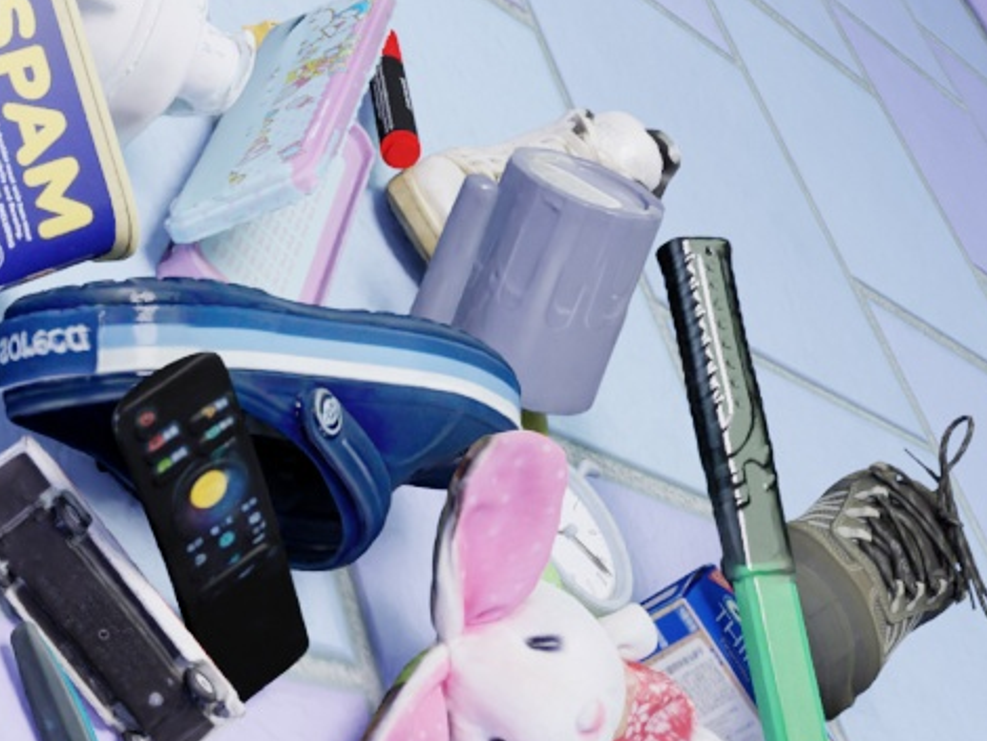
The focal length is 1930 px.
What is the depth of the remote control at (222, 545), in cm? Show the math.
Edge pixels: (160, 367), (266, 687)
Real size across the view ≈ 10.8 cm
Size in pixels = √((266 − 160)² + (687 − 367)²) = 337 px
Distance = focal length × real size / size in pixels = 1930 × 10.8 / 337 = 61.9 cm
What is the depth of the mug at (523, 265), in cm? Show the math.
Edge pixels: (612, 170), (522, 408)
Real size across the view ≈ 12.0 cm
Size in pixels = √((612 − 522)² + (408 − 170)²) = 254 px
Distance = focal length × real size / size in pixels = 1930 × 12.0 / 254 = 91.2 cm
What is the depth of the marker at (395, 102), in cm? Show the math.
Edge pixels: (387, 33), (413, 166)
Real size across the view ≈ 7.2 cm
Size in pixels = √((413 − 387)² + (166 − 33)²) = 136 px
Distance = focal length × real size / size in pixels = 1930 × 7.2 / 136 = 102.2 cm
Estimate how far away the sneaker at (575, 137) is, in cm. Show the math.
Edge pixels: (393, 213), (672, 138)
Real size across the view ≈ 15.5 cm
Size in pixels = √((672 − 393)² + (213 − 138)²) = 289 px
Distance = focal length × real size / size in pixels = 1930 × 15.5 / 289 = 103.5 cm
